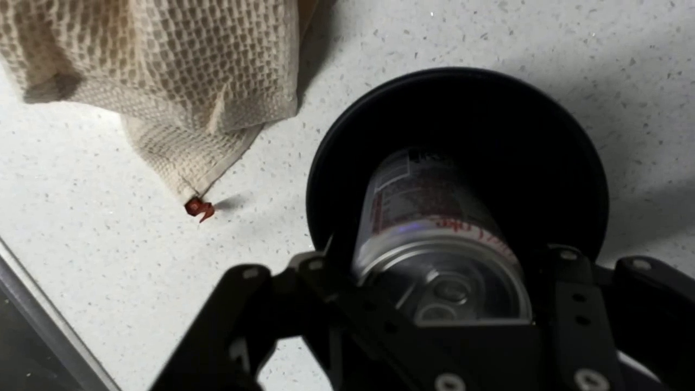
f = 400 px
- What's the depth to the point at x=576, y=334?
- The range from the camera to the point at x=576, y=334 is 8.3 cm.
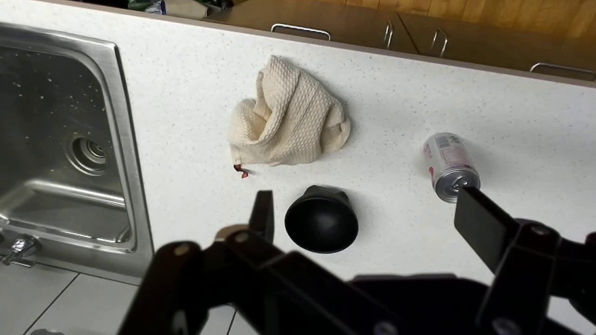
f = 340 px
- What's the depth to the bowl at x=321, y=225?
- The range from the camera to the bowl at x=321, y=225 is 59.4 cm.
